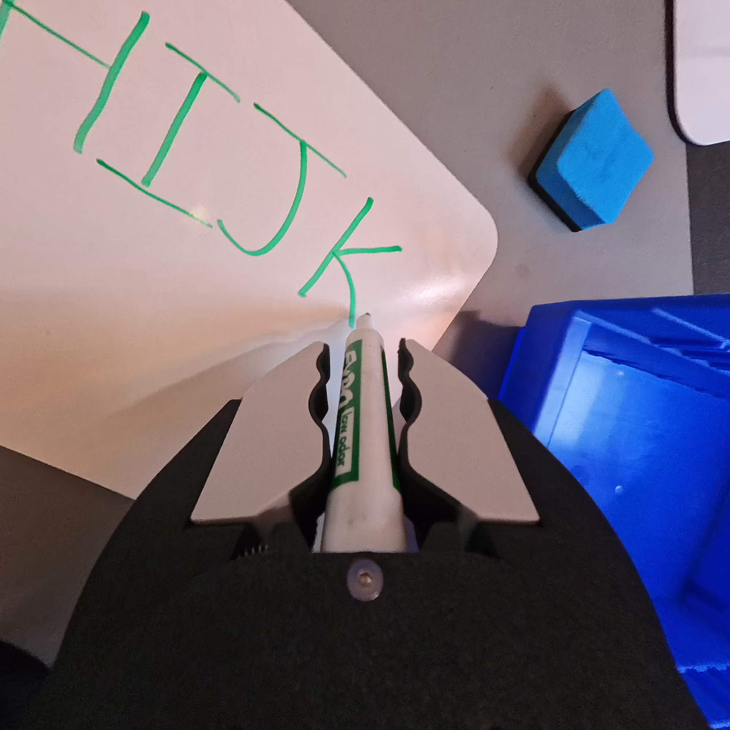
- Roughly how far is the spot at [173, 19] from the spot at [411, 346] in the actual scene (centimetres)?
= 16.6
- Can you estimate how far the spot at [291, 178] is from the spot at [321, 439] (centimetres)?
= 13.0
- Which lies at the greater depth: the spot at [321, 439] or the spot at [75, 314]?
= spot at [75, 314]
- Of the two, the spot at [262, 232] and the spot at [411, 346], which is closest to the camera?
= spot at [411, 346]
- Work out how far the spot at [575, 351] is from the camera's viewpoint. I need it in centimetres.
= 14.3
